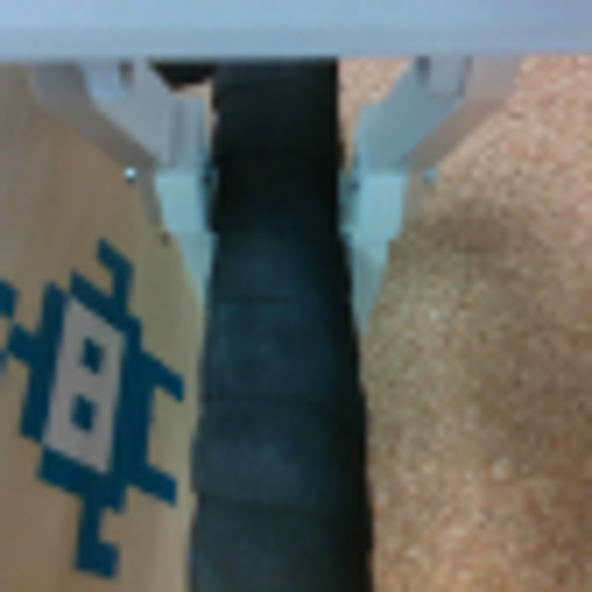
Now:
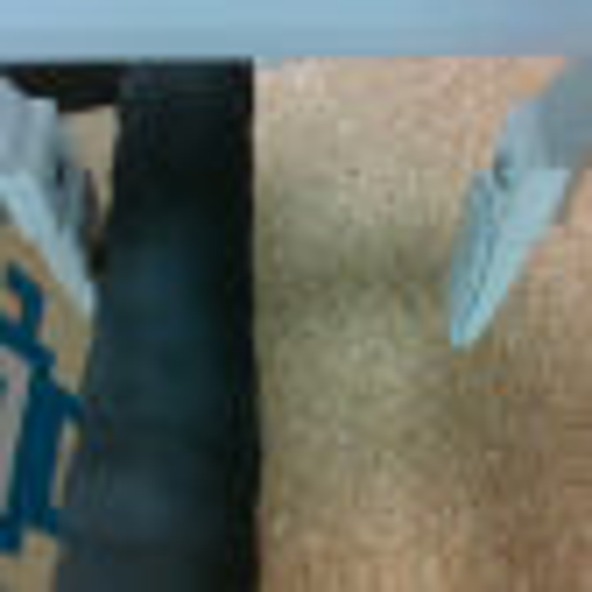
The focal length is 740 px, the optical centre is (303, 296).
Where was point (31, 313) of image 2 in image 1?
moved
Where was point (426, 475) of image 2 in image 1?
out of view
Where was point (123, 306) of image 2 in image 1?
moved
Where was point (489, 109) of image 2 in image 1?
out of view
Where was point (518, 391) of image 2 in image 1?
out of view
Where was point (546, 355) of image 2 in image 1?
out of view
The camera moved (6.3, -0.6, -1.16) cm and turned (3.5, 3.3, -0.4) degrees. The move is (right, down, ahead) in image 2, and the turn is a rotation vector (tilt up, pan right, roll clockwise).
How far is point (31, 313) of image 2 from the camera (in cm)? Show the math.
Same point in image 1: it moved, so can't triangulate
Depth by eye ≈ 20.4 cm
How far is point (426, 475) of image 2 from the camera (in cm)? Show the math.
Same point in image 1: out of view, so can't triangulate
Depth by eye ≈ 25.5 cm
